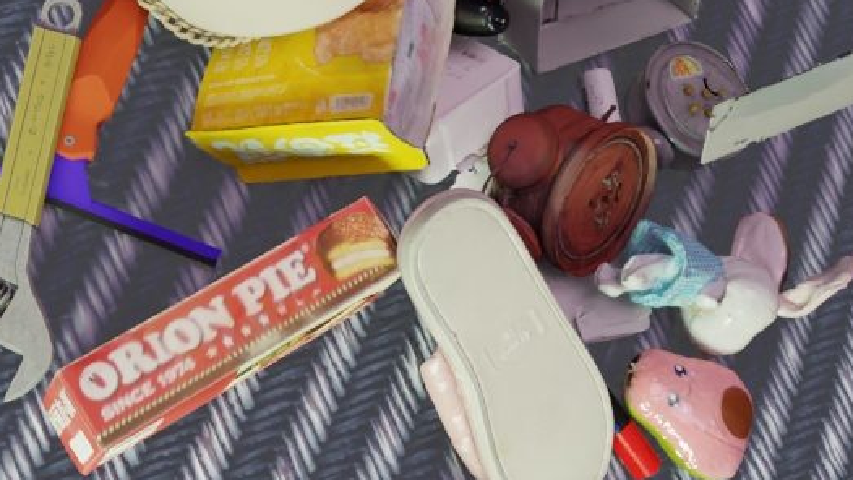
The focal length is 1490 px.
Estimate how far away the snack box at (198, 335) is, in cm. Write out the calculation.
Endpoints: (53, 432), (391, 229)
Actual size ~ 26.1 cm
Size in the image = sqrt((391 - 53)**2 + (432 - 229)**2) = 394 px
Depth = focal length * actual size / size in the image = 1490 * 26.1 / 394 = 98.7 cm
